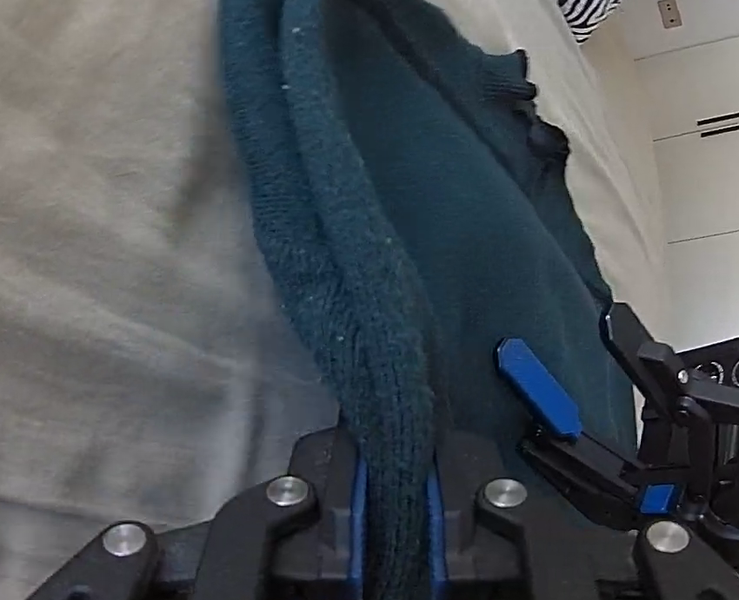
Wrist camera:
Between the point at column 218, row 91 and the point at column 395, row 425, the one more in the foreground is the point at column 395, row 425.
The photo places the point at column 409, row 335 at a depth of 10.2cm.
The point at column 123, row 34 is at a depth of 11.0cm.
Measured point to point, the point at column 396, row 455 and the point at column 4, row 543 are 8.0cm apart.
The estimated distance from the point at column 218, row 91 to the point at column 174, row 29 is 2.3cm.
